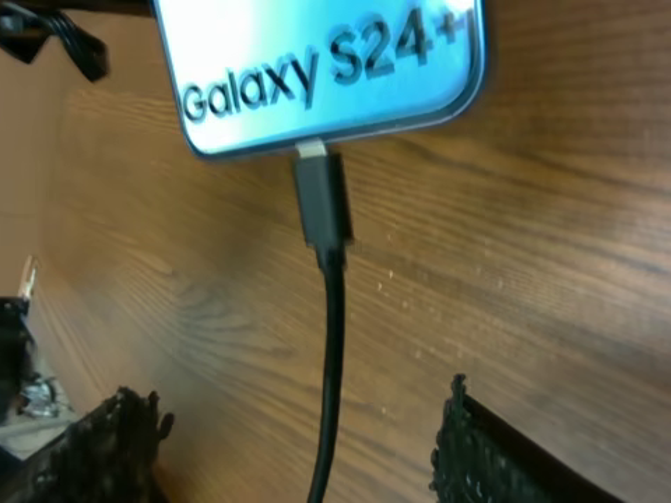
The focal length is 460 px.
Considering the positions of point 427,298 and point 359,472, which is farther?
point 359,472

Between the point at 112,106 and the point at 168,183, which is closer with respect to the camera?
the point at 168,183

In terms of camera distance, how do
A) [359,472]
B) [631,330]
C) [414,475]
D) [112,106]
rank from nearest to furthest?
1. [631,330]
2. [414,475]
3. [359,472]
4. [112,106]

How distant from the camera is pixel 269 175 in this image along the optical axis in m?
0.358

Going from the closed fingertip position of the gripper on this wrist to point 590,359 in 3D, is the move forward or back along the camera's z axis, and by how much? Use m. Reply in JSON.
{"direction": "forward", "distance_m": 0.111}

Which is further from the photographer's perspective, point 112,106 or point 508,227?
point 112,106

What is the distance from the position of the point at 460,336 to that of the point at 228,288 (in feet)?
0.686

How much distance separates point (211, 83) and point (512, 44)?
0.196 metres

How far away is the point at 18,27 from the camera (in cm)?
15.6

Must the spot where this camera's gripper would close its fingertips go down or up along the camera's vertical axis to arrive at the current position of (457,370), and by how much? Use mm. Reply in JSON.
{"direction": "down", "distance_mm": 29}

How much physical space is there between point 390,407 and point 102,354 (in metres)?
0.429

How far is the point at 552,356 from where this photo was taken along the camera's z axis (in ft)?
0.707

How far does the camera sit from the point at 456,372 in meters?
0.245

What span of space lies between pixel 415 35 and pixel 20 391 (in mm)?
4355

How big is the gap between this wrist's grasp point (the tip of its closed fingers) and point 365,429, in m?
0.201

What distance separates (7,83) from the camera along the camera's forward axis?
0.673 m

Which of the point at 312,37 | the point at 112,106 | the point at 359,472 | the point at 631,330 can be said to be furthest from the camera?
the point at 112,106

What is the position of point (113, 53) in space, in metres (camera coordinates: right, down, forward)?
(-0.303, -0.270, 0.593)

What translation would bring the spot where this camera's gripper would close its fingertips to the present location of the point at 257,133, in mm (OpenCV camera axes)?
(-9, -59, 0)

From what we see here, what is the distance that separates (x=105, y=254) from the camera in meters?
0.562

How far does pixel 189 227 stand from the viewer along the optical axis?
1.414 ft

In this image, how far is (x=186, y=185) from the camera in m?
0.439

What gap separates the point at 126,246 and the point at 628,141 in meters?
0.494

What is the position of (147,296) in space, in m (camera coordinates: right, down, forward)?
(-0.204, 0.049, 0.478)

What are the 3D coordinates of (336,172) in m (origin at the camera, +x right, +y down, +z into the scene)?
(0.000, -0.016, 0.092)

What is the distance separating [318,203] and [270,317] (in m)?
0.262

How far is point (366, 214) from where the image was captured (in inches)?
11.48
